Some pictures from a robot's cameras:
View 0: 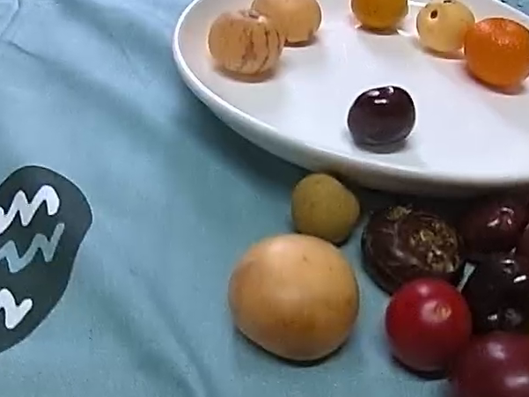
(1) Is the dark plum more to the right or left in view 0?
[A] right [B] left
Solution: [A]
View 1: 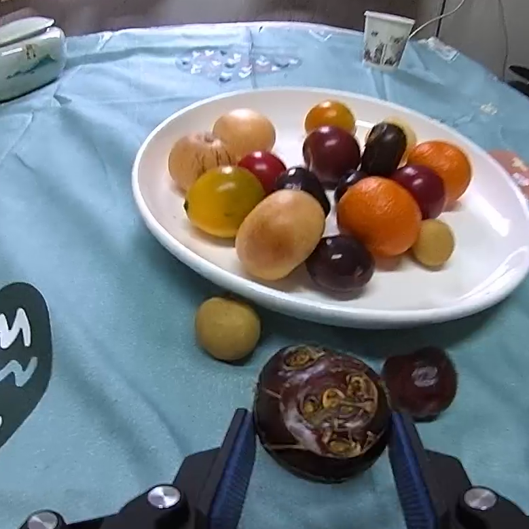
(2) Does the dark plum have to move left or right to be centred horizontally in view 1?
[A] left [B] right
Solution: [A]
